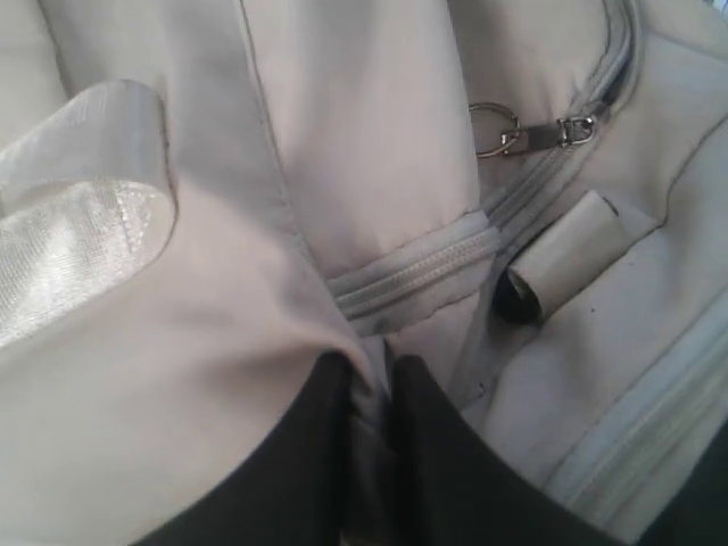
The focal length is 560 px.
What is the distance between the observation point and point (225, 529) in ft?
0.202

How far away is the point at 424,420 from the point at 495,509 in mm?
24

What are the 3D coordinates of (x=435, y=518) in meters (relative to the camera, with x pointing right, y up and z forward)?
(0.008, -0.031, 0.065)

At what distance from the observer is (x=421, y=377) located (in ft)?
0.342

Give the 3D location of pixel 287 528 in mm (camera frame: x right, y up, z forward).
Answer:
(-8, -31, 62)

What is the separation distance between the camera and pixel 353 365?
0.365 ft

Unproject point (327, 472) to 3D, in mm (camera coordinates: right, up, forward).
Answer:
(-5, -31, 78)

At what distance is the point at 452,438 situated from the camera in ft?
0.275

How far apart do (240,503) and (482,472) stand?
32mm

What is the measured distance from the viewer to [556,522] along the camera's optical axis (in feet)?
0.208

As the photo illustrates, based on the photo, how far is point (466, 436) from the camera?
0.085 m

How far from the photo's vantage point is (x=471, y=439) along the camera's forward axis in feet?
0.277

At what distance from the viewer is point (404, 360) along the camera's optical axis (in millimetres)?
114

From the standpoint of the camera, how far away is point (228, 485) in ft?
0.237
